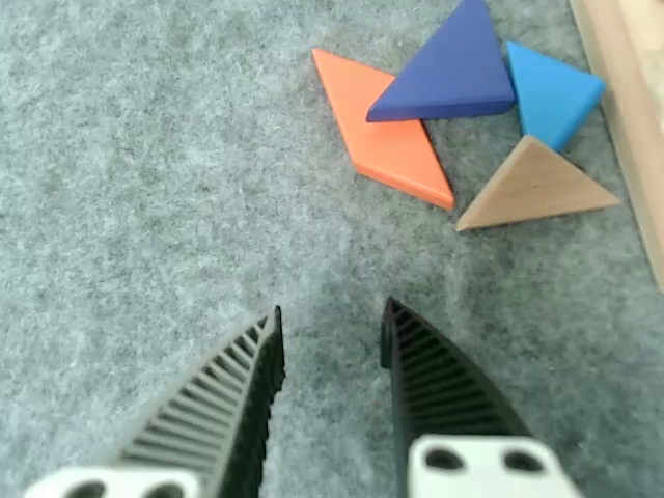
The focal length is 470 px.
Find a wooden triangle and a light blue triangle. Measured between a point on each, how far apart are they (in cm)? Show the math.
Wooden triangle: pixel (534, 187), depth ≈ 13.2 cm
Light blue triangle: pixel (550, 93), depth ≈ 13.5 cm
Offset across the image ≈ 2.8 cm
Depth offset = 13.5 - 13.2 = 0.3 cm
Total distance = √(offset across the image² + depth offset²) = √(2.8² + 0.3²) = 2.8 cm
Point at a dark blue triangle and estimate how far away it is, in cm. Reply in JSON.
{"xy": [451, 73], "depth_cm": 14.3}
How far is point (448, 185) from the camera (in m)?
0.144
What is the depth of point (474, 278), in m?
0.137
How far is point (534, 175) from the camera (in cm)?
13.1
